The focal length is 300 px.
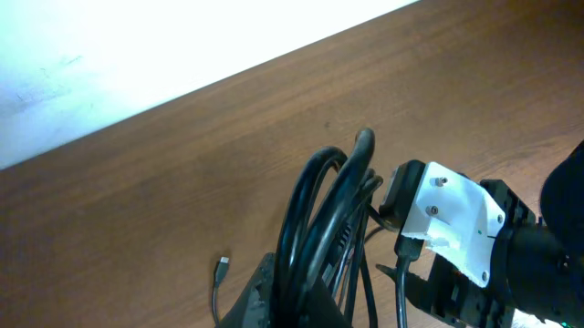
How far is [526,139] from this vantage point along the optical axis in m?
0.56

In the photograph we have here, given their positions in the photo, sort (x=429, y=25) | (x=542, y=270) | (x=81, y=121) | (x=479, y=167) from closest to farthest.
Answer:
(x=542, y=270), (x=479, y=167), (x=81, y=121), (x=429, y=25)

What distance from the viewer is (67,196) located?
57.0 centimetres

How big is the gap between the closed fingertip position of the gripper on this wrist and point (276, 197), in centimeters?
45.2

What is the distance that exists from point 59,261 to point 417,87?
75.8 cm

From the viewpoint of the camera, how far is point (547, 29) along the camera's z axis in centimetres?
64.2

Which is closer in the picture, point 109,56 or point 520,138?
point 109,56

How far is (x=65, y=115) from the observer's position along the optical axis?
0.55 metres

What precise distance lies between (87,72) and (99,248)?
31.0cm

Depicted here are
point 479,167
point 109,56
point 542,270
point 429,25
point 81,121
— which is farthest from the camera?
point 429,25

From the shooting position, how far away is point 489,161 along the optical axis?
0.54m

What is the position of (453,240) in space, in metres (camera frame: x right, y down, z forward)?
(0.094, 0.045, 0.173)

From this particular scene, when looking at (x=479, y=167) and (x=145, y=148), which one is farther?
(x=145, y=148)

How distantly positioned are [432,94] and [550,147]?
0.760 ft

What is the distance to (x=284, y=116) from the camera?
1.980 ft

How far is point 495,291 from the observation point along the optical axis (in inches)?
7.39

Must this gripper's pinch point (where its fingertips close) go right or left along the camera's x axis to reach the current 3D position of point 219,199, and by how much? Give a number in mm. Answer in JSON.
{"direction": "left", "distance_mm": 135}

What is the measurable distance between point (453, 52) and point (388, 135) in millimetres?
254

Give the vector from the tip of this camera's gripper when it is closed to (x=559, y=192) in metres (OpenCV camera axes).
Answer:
(0.108, -0.022, 0.022)

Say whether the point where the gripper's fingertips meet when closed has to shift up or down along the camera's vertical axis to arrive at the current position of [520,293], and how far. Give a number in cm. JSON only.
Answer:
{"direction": "down", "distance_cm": 4.2}

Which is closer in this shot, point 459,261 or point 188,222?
point 459,261

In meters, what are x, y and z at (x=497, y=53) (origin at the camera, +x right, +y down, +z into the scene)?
(0.439, -0.239, 0.627)

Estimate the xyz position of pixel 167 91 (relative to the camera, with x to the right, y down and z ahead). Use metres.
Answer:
(-0.259, -0.151, 0.611)

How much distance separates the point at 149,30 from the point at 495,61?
26.64 inches

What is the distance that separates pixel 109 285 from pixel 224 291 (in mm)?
203

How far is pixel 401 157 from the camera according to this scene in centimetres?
55.8

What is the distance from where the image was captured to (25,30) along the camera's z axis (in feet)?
1.33
